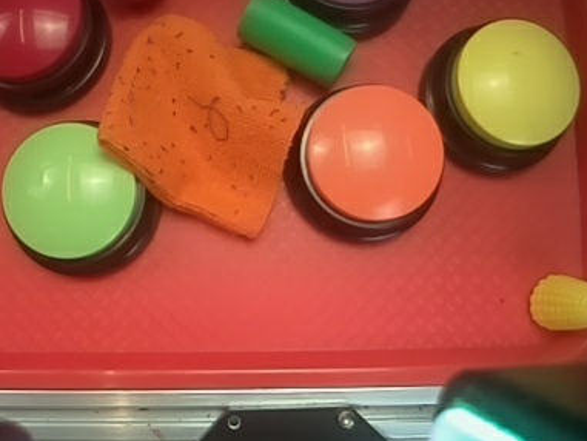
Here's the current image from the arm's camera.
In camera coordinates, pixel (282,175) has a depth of 28.9 centimeters.
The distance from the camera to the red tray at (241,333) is 28.0 centimeters.
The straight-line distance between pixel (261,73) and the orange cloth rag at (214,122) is 4.7 centimeters.
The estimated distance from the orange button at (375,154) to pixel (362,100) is 2.9 centimeters.
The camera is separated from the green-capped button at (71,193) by 24.6 centimeters.
